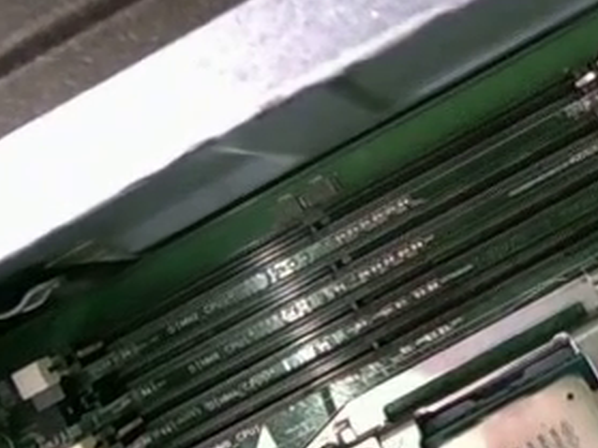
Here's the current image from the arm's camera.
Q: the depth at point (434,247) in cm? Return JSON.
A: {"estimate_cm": 19.8}
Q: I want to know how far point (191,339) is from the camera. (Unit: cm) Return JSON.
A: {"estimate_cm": 21.2}
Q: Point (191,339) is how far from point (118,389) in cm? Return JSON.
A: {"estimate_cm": 2.1}
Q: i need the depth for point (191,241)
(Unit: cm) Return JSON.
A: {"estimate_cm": 21.1}
